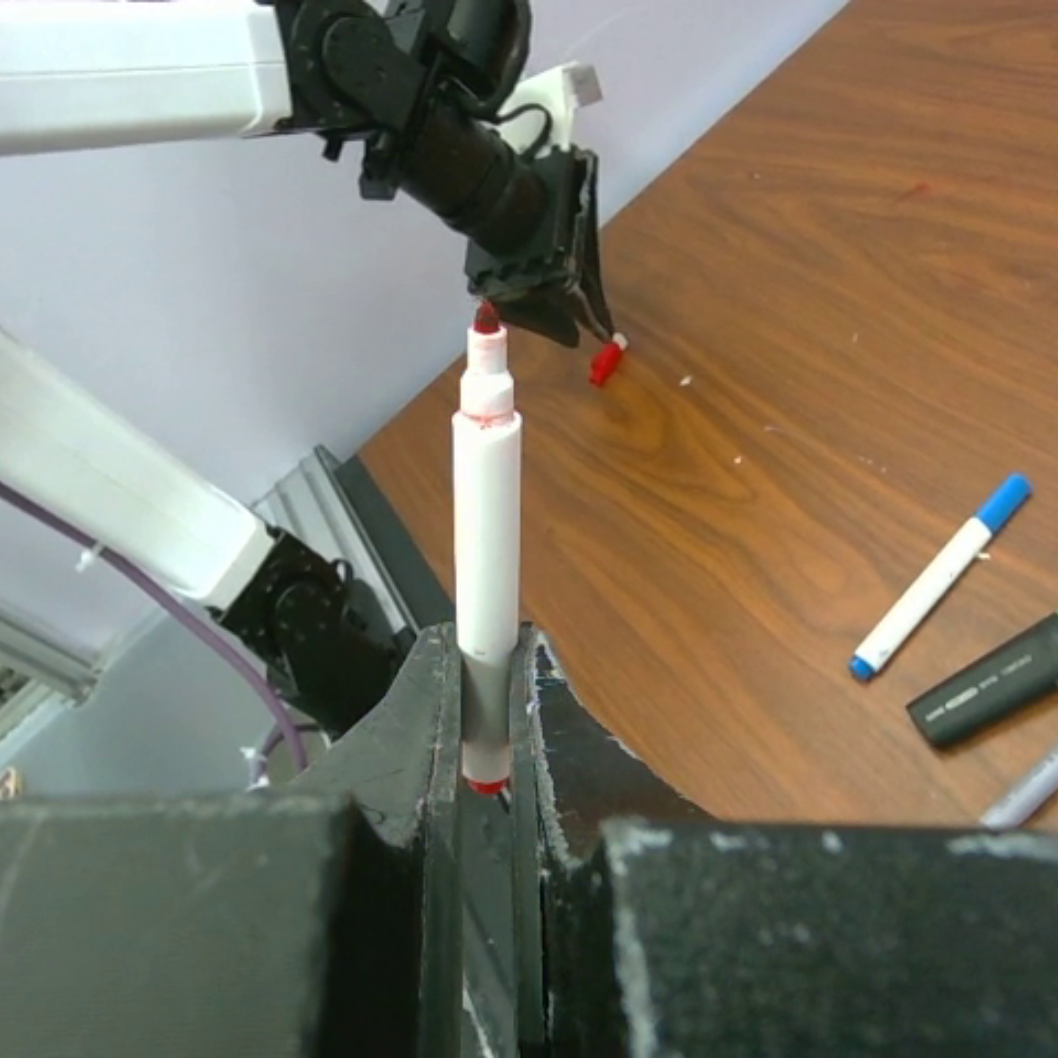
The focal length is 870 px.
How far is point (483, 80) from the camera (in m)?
0.473
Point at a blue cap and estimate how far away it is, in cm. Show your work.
Location: (1015, 490)
Endpoints: (985, 524), (1025, 478)
Apparent span = √((1025 - 985)² + (524 - 478)²) = 61 px
Actual span ≈ 3.0 cm
Distance from the camera = focal length × actual span / apparent span = 870 × 3.0 / 61 = 42.8 cm
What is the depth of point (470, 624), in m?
0.128
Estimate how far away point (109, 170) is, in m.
0.613
